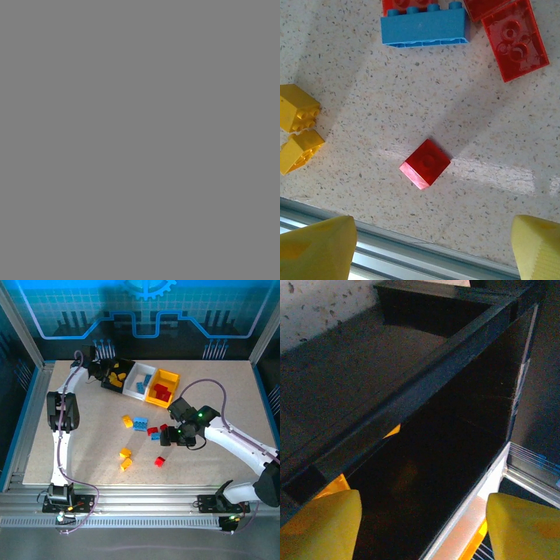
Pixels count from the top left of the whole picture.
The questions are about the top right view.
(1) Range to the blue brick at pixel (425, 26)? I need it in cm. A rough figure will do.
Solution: 16cm.
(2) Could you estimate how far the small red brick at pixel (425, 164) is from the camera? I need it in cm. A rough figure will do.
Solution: 21cm.
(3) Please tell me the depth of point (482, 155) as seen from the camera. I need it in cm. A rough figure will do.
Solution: 21cm.
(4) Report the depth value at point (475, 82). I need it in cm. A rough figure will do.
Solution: 19cm.
